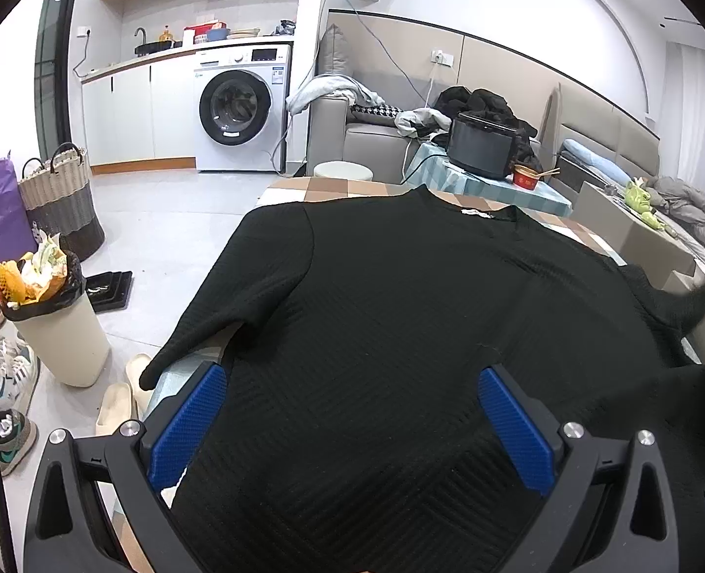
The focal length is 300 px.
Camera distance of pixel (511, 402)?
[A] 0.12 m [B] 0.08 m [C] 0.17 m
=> [B]
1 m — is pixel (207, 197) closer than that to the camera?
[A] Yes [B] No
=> [B]
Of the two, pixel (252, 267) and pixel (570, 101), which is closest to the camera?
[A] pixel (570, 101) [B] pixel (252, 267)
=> [B]
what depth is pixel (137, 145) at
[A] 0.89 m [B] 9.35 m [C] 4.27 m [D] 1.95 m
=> [D]
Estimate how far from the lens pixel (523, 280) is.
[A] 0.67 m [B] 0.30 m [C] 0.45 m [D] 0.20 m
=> [B]
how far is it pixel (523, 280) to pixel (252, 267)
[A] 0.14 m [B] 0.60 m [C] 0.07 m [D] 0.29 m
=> [D]
